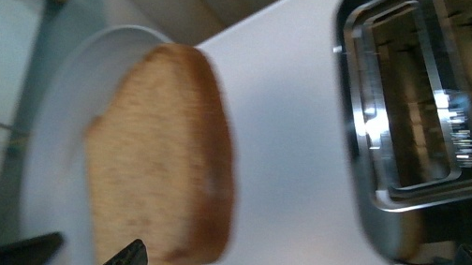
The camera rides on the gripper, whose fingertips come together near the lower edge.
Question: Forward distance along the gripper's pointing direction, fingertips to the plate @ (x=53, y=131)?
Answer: 18.6 cm

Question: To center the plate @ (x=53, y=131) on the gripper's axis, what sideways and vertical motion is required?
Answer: Left by 17.4 cm, down by 4.6 cm

